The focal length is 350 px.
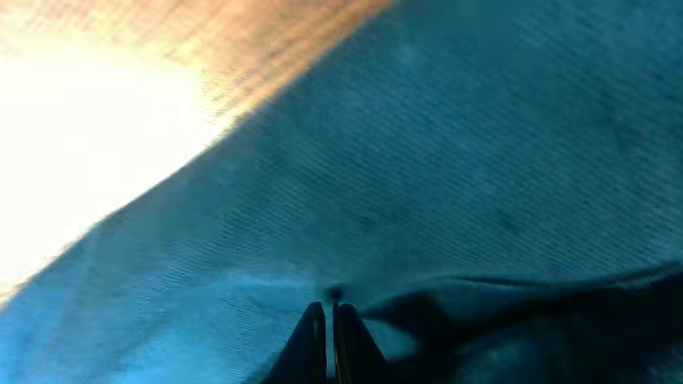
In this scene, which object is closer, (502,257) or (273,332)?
(502,257)

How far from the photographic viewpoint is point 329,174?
9.3 centimetres

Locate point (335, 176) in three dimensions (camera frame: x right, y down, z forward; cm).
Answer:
(-0.2, -0.4, 9.3)

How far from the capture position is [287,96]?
9.2 cm

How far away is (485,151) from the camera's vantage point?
8.4cm

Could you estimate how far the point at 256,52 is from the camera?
0.299ft

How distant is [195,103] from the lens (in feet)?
0.326

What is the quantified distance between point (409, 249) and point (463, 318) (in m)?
0.027

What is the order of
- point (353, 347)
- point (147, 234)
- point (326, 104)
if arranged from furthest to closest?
point (147, 234)
point (326, 104)
point (353, 347)

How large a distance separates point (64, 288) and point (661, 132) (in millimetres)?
190

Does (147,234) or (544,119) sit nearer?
(544,119)

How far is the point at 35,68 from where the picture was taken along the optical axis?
10.4cm

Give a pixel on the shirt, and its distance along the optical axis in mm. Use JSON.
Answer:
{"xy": [481, 182], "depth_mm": 86}

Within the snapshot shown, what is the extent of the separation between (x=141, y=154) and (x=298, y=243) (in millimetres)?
58

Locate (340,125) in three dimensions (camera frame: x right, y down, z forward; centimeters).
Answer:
(0.0, -1.7, 8.8)

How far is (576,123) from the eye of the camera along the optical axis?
78 millimetres

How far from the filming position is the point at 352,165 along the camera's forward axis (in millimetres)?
91
